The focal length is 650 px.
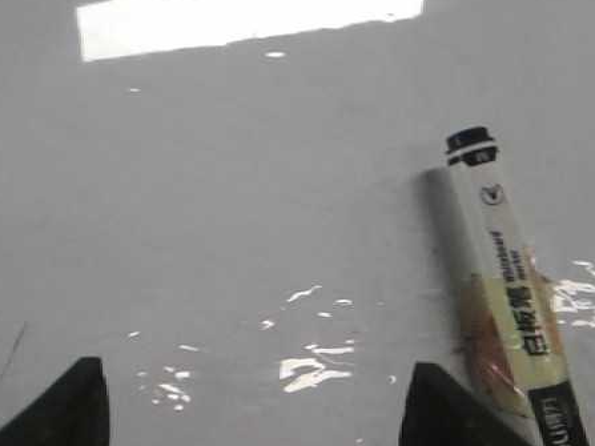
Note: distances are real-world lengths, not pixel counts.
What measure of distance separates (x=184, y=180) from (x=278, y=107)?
0.124ft

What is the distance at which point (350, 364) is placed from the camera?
0.648ft

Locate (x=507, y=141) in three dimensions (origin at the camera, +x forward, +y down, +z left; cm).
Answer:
(22.3, -2.7, -6.9)

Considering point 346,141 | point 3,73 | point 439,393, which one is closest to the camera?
point 439,393

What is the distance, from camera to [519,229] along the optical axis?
0.648 feet

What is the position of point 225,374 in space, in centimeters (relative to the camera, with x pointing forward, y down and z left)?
(18.8, 4.4, 2.1)

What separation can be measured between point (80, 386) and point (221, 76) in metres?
0.124

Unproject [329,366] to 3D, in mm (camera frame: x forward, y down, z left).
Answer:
(196, 43, -9)

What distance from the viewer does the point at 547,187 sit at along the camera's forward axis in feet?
0.735

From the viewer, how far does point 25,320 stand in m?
0.175

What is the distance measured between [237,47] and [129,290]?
0.266ft

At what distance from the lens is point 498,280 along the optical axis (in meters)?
0.196

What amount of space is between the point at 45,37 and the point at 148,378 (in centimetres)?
10.1

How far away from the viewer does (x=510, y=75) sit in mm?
227

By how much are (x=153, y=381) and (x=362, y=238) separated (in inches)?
2.98

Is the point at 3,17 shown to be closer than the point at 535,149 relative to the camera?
Yes

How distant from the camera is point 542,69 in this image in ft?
0.755

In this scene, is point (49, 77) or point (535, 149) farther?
point (535, 149)

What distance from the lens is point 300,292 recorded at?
7.75 inches

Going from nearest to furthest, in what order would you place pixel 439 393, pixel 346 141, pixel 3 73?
1. pixel 439 393
2. pixel 3 73
3. pixel 346 141

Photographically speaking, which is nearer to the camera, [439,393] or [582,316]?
[439,393]

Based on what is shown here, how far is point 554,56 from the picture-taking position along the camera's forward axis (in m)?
0.232

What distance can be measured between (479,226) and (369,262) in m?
0.034
